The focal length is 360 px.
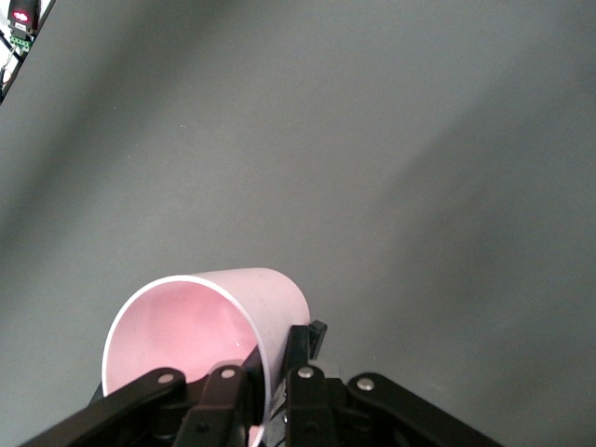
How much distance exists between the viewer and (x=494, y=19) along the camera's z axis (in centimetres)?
46.9

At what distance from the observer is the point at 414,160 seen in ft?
1.731

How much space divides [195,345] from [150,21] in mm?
500

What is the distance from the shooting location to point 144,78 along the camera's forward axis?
0.533 metres

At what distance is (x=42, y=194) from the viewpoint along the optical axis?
0.600 meters

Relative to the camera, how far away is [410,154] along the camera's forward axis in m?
0.526

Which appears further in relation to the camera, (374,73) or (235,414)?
(374,73)

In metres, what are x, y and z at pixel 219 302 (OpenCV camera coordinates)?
(-0.048, 0.046, 0.212)

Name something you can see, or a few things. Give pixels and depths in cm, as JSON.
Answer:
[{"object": "cup", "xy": [191, 326], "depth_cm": 19.8}]

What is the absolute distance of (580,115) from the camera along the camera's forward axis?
490 mm

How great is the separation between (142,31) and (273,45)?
19.3 centimetres

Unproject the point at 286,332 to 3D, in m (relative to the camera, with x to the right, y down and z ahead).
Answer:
(-0.006, 0.046, 0.152)

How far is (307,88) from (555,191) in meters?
0.390

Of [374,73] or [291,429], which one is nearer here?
[291,429]

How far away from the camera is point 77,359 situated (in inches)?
27.05

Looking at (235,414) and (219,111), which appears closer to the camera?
(235,414)

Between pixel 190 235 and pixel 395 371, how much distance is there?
0.420m

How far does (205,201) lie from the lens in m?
0.576
